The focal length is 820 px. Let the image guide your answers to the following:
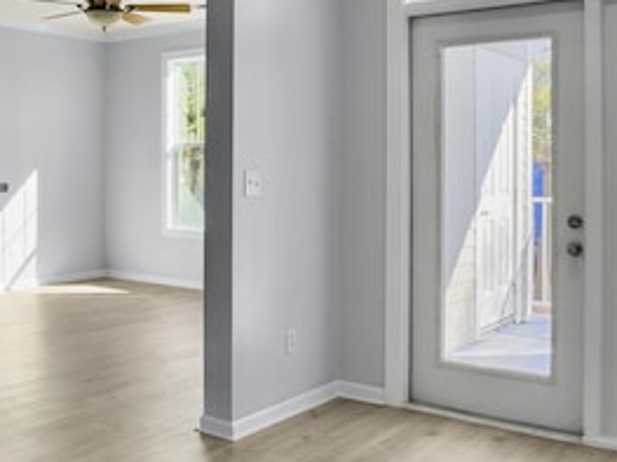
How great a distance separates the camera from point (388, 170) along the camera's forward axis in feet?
14.3

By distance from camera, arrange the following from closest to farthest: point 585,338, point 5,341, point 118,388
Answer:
1. point 585,338
2. point 118,388
3. point 5,341

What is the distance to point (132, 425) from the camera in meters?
3.99

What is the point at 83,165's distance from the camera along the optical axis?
8.77 m

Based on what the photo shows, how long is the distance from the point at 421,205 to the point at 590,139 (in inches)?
35.8

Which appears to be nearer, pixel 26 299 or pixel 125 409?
pixel 125 409

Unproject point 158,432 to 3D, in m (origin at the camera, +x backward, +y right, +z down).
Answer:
(-3.90, -0.72, 0.94)

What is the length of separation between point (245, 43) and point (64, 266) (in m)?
5.54

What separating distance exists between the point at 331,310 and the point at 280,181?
857mm

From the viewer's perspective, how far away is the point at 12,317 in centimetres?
657

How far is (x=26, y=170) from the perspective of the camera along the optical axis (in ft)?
26.7

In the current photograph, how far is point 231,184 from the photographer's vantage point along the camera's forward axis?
12.4 ft

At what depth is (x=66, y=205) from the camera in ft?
28.3

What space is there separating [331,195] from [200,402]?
1313 mm

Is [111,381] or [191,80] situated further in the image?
[191,80]

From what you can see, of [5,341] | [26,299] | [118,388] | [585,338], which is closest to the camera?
[585,338]

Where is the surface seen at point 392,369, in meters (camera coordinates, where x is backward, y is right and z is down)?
(-4.41, 0.43, 0.71)

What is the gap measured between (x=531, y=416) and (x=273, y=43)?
2.18 m

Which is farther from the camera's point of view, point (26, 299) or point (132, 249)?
point (132, 249)

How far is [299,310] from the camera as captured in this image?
428 cm

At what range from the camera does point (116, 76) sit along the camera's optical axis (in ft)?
29.0

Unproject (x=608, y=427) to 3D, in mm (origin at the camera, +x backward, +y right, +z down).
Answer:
(-3893, 1332, 873)

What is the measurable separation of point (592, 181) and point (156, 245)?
18.6 ft
